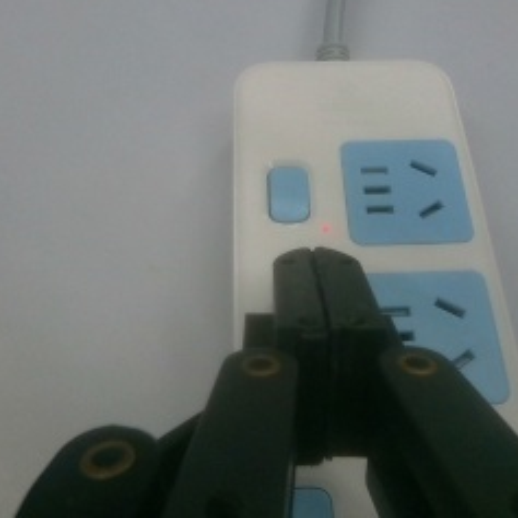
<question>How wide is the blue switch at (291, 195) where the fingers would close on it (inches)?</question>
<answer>Around 0.4 in</answer>
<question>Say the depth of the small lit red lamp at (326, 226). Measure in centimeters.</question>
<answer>Around 13.1 cm</answer>
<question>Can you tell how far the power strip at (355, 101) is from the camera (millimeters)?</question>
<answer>Around 149 mm</answer>
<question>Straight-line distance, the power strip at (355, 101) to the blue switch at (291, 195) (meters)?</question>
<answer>Around 0.040 m</answer>
